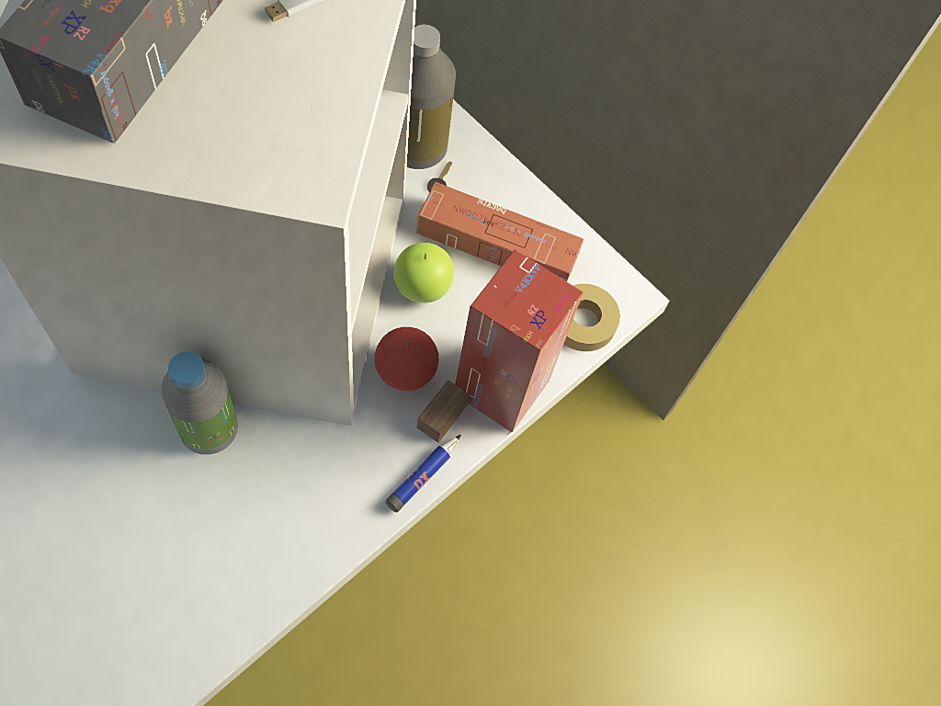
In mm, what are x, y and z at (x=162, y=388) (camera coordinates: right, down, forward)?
(-274, 31, 929)

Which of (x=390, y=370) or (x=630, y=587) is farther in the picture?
(x=630, y=587)

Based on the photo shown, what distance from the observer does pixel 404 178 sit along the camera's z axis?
111.5 centimetres

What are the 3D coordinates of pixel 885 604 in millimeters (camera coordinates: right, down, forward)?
(720, 436, 1815)

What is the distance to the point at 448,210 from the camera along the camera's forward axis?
111.1 cm

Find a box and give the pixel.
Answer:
[494,231]

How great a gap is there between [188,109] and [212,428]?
328mm

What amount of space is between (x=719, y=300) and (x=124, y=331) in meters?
0.929

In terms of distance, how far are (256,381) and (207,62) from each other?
12.65 inches

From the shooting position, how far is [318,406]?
3.301 ft

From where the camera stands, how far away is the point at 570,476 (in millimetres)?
1864

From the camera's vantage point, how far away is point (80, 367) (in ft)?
3.335

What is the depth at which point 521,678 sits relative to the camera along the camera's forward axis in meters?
1.706

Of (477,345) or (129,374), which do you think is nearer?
(477,345)

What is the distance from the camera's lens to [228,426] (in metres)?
0.984

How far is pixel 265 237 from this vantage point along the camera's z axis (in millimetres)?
738

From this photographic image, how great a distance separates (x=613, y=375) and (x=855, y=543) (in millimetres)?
521

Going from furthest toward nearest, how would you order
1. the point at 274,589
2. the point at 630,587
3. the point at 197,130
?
the point at 630,587, the point at 274,589, the point at 197,130

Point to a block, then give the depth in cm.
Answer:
[443,411], 102.3 cm
